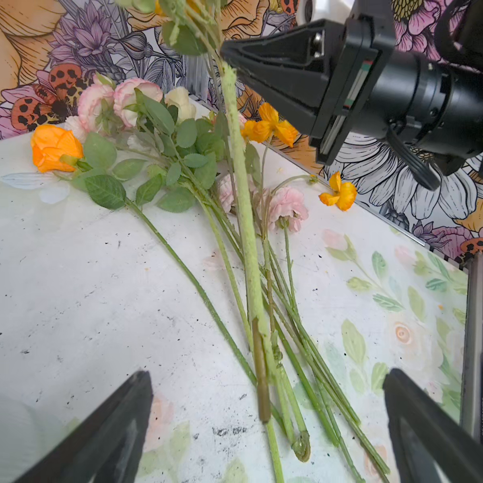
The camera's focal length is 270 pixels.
Question: to get to the orange rose near (52, 141), which way does the gripper go and how far on each axis
Answer: 11.5 inches to the left, 1.1 inches up and 12.4 inches forward from the fingertips.

